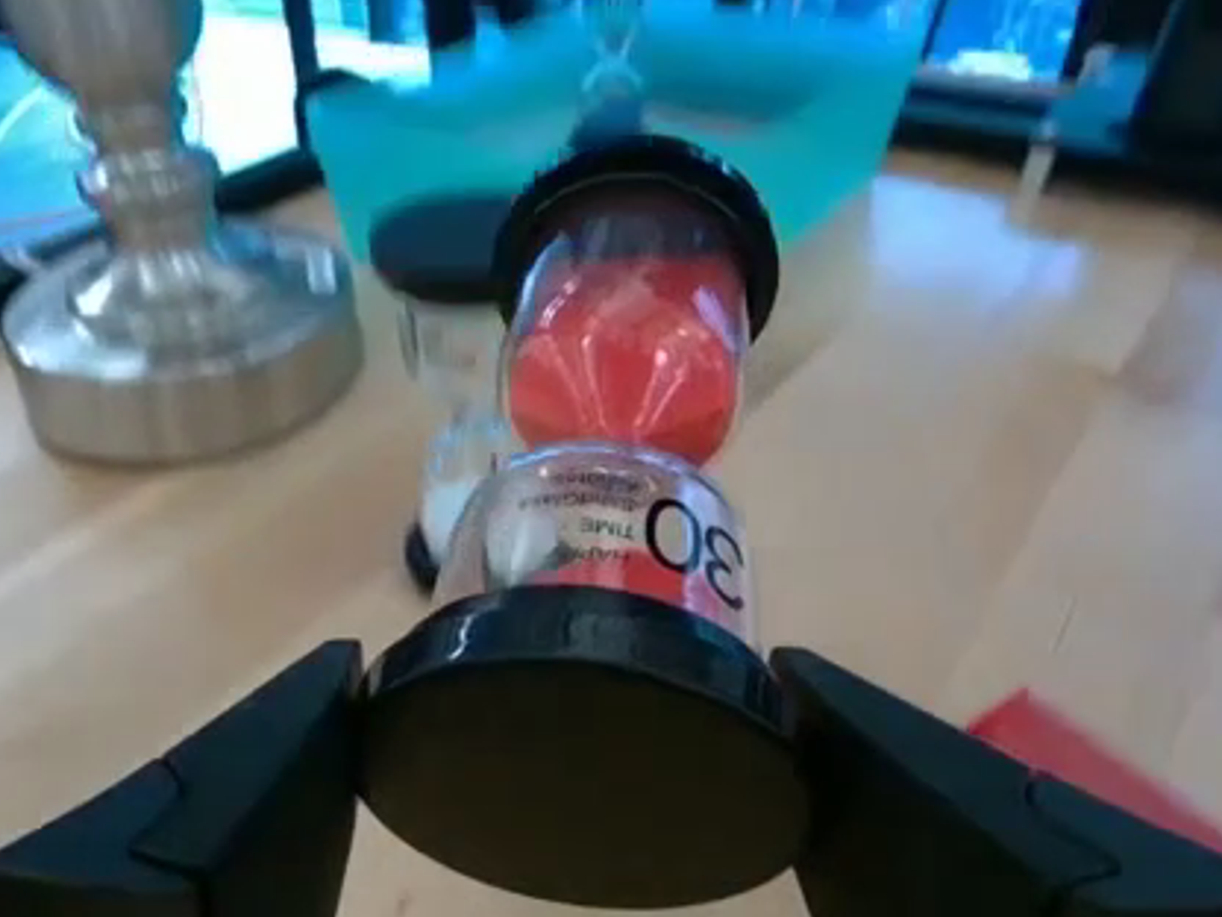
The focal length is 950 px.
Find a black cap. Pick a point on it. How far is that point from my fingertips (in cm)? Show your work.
Where the fingertips would meet: at (561, 687), depth ≈ 11.0 cm
Black cap: at (577, 762), depth ≈ 8.6 cm
Ahead = object depth − fingertip depth = 8.6 − 11.0 = -2.4 cm
Right of the fingertips ≈ -0.1 cm
Down from the fingertips ≈ 0.3 cm
Total distance = √(ahead² + right² + down²) = √((-2.4)² + (-0.1)² + 0.3²) = 2.4 cm
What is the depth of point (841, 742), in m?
0.084
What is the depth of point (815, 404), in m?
0.333
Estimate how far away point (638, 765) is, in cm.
8.5
